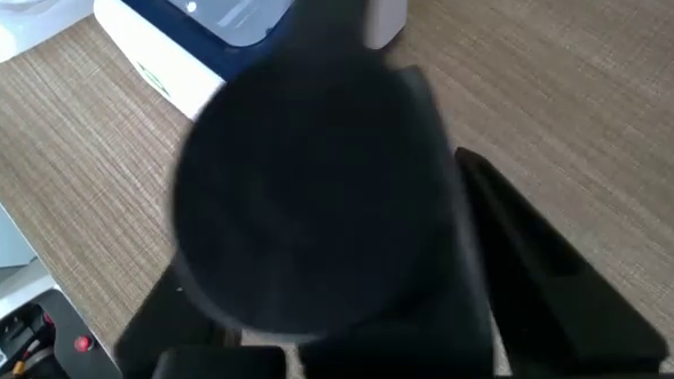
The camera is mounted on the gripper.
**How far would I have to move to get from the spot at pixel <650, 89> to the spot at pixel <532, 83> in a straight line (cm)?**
5.4 cm

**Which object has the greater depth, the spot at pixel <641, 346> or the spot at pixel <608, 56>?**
The spot at pixel <608, 56>

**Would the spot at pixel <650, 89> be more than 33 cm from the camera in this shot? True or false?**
False

